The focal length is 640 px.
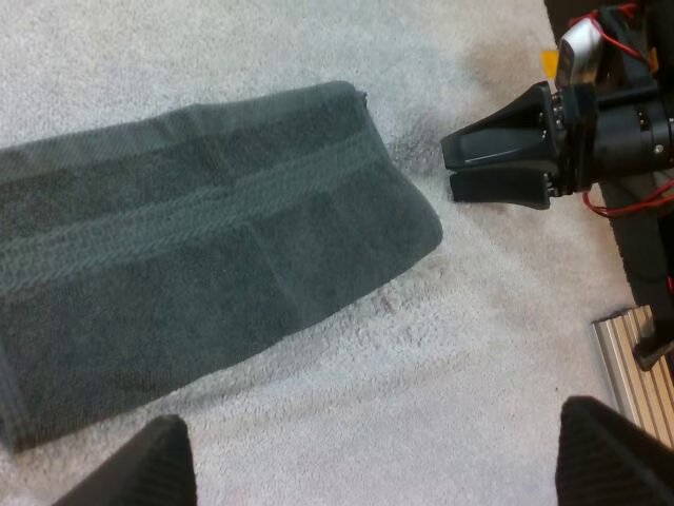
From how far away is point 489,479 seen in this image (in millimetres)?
449

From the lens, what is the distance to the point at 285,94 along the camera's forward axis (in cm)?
40.3

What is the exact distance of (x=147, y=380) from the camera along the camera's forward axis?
31.2cm

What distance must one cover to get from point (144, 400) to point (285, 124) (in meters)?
0.18

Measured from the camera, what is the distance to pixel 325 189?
40.4 cm

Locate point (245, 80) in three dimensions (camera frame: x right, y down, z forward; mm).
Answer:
(-63, -110, 386)

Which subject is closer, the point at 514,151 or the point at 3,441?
the point at 3,441

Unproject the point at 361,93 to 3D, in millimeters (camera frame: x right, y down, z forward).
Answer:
(7, -119, 447)

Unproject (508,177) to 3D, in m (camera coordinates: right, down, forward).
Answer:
(0.104, -0.058, 0.427)

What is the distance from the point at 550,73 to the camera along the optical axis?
614mm

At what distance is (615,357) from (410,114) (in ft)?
0.91

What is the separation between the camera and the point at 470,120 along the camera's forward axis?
52.1cm

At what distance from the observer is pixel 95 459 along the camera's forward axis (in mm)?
297

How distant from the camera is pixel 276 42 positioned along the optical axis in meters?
0.41

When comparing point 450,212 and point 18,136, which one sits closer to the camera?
point 18,136

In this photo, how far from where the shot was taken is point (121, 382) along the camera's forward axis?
0.30 m

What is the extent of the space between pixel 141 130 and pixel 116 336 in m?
0.11

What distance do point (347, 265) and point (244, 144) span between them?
9.5 centimetres

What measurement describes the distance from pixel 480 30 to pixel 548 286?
22.8 centimetres

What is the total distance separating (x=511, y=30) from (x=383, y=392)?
37.0 centimetres
